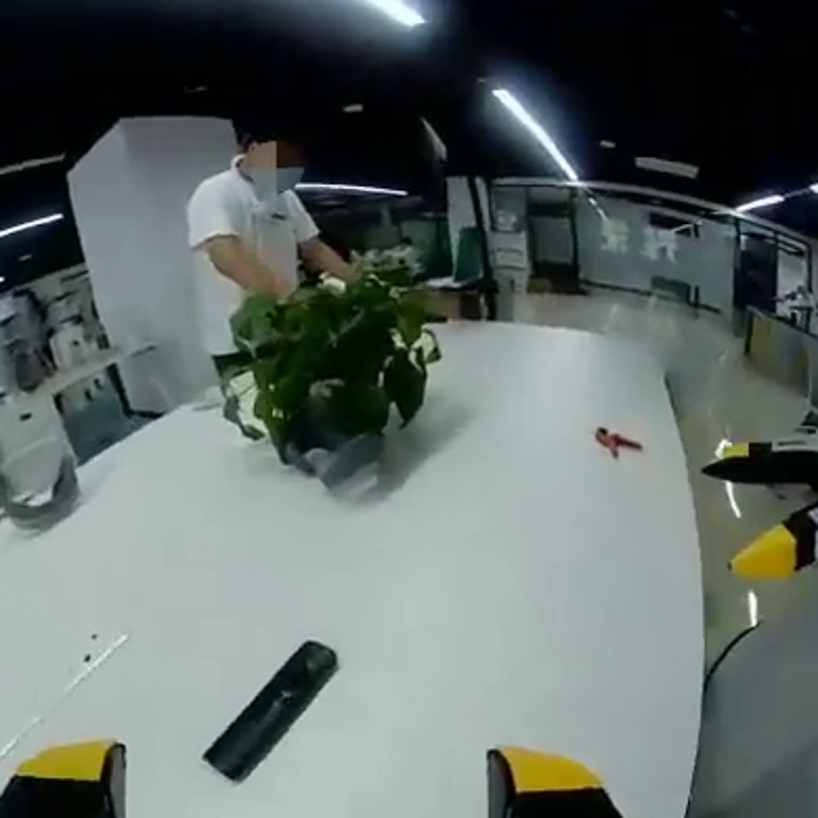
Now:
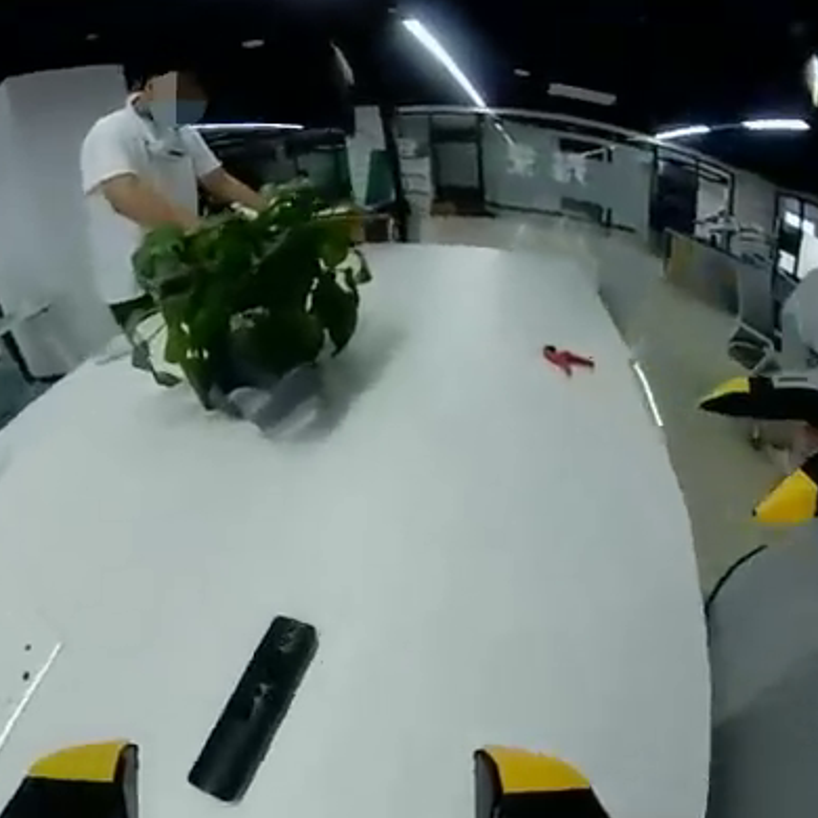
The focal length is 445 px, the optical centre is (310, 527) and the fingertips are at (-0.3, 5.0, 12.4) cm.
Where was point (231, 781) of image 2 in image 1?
[241, 762]
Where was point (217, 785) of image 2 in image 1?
[227, 764]
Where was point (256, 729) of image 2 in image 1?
[272, 724]
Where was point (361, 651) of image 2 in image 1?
[374, 676]
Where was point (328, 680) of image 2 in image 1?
[343, 694]
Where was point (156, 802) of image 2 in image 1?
[173, 773]
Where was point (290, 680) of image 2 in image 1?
[309, 690]
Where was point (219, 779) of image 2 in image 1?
[230, 759]
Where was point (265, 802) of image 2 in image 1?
[266, 786]
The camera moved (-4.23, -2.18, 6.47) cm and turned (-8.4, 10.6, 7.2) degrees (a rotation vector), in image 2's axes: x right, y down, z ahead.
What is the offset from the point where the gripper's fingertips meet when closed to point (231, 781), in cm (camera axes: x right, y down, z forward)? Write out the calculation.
Same point in image 1: (241, 762)
Lens distortion: large, but it mostly cancels out here
Without the rotation = (241, 762) rotated by (8.4, -10.6, -7.2) degrees = (187, 703)
Disparity in y = 703 − 781 = -78 px
Pixels from centre = 703 − 527 = 176 px
Depth = (focal length × move down − pixels from centre × move ahead) / disparity = (445 × (-2.18) − 176 × 6.47) / (-78) = (-970.1 − 1138.72) / (-78) = -2108.82 / (-78) = 27.0 cm
Right of the camera ≈ -5.5 cm
Down from the camera ≈ 17.6 cm
Offset = (right, down, depth) − fingertips = (-5.5, 17.6, 27.0) − (-0.3, 5.0, 12.4) = (-5.2, 12.6, 14.6) cm
If I closed now, would that point be between the fingertips? no
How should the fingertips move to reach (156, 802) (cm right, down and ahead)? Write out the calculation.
Same point in image 1: (173, 773)
Lens distortion: too large to triangulate
Depth ≈ 26.7 cm
Right of the camera ≈ -11.4 cm
Down from the camera ≈ 20.2 cm
Offset = (right, down, depth) − fingertips = (-11.4, 20.2, 26.7) − (-0.3, 5.0, 12.4) = (-11.1, 15.2, 14.3) cm
If I closed now, would that point be between the fingertips? no
